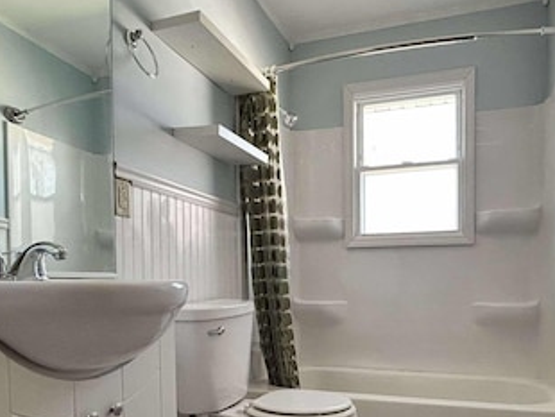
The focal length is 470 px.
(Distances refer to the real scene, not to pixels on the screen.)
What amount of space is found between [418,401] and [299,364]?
1017mm

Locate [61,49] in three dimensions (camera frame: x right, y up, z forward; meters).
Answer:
(-0.61, 0.44, 1.52)

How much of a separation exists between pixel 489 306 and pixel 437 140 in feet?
3.38

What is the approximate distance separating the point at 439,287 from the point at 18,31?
2.26m

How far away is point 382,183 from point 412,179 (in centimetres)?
18

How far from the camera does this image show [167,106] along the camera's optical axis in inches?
78.5

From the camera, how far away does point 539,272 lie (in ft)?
8.07

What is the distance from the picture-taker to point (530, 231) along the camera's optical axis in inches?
99.2

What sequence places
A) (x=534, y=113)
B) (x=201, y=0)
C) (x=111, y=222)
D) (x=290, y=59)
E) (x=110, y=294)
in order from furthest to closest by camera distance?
1. (x=290, y=59)
2. (x=534, y=113)
3. (x=201, y=0)
4. (x=111, y=222)
5. (x=110, y=294)

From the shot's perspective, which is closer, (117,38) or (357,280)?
(117,38)

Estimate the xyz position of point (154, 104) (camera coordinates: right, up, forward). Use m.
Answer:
(-0.45, 0.37, 1.91)

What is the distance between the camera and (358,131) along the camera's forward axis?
9.88ft

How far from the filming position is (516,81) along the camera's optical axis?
8.87 feet

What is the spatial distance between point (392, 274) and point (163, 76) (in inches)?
64.9

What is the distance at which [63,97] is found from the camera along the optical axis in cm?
149

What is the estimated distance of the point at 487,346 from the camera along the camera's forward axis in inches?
98.7

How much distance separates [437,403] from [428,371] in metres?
0.71

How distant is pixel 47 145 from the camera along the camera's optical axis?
140 cm

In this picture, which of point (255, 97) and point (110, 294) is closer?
point (110, 294)

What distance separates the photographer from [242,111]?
255cm

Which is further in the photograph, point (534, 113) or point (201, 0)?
point (534, 113)

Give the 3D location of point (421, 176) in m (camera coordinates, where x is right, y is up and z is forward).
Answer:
(0.88, 0.17, 2.87)

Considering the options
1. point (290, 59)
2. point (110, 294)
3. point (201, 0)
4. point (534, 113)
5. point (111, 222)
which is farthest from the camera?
point (290, 59)
